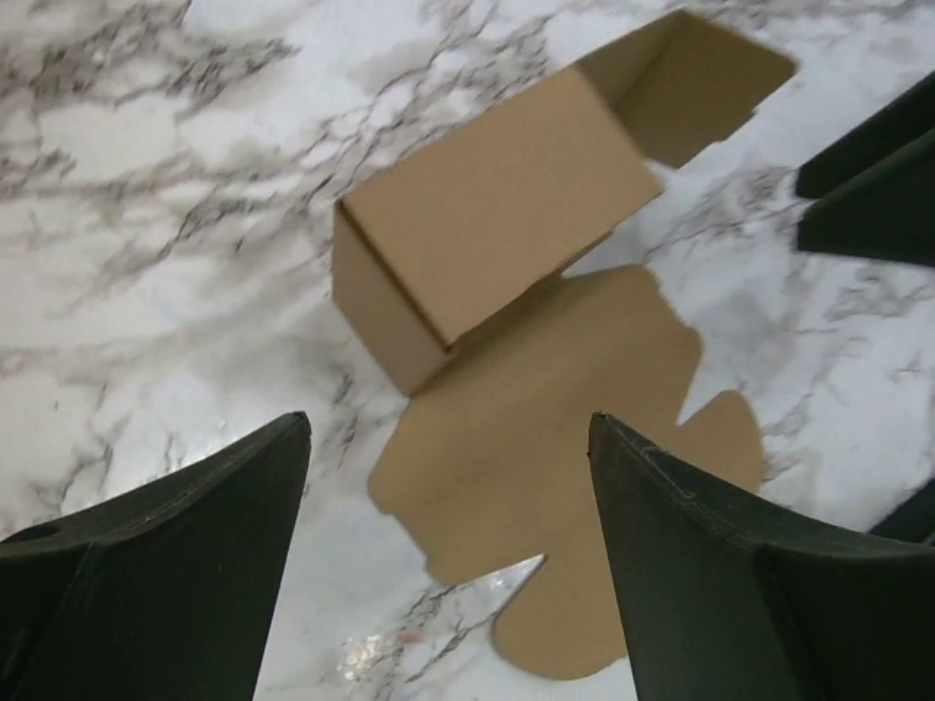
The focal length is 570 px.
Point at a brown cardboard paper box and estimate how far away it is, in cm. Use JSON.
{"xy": [472, 225], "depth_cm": 18.9}
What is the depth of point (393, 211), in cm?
18.3
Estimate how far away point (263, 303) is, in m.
0.266
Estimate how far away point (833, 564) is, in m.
0.051
